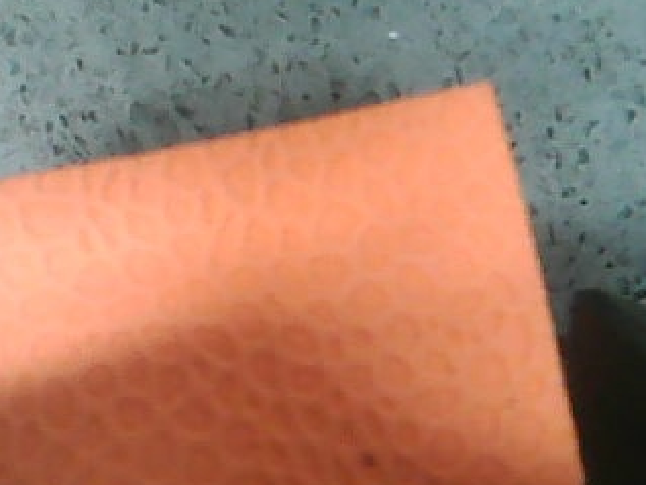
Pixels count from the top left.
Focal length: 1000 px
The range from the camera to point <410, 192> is 0.095 metres.
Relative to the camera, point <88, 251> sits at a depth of 0.093 metres.
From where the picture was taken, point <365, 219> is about 0.095 metres away.
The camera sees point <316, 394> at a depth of 0.094 metres.
